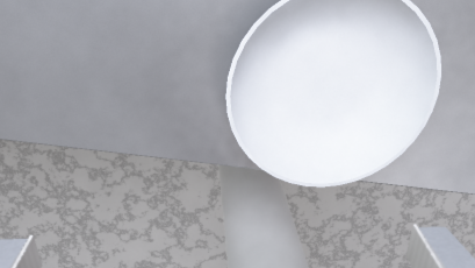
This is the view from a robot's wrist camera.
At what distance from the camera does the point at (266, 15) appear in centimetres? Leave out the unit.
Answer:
28.8
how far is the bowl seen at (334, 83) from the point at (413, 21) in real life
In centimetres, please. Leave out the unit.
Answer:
7.0
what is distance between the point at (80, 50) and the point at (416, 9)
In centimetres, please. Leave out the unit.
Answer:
23.4
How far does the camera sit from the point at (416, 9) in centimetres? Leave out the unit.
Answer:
29.4
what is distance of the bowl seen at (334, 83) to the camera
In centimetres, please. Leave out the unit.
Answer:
34.3
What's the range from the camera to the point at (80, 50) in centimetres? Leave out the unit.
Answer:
32.0
